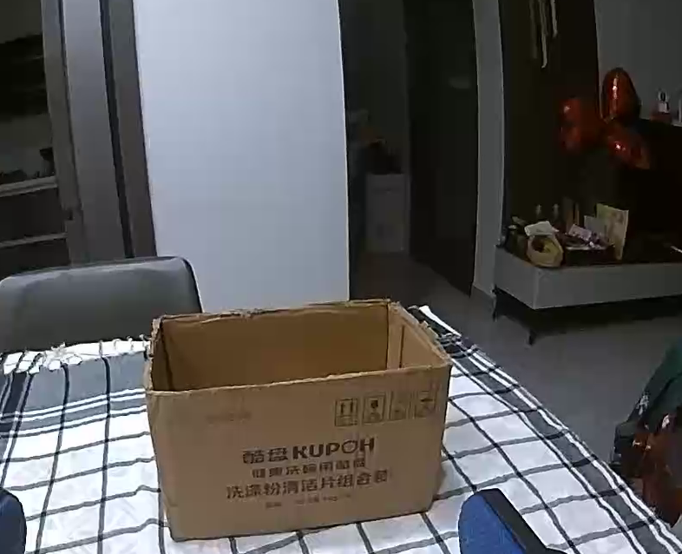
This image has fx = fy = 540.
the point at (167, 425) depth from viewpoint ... 0.4 metres
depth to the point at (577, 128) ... 2.6 metres
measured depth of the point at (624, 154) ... 2.4 metres
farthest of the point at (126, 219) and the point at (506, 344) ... the point at (506, 344)
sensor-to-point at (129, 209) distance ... 1.5 metres
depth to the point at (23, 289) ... 0.8 metres
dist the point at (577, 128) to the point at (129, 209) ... 2.2 metres
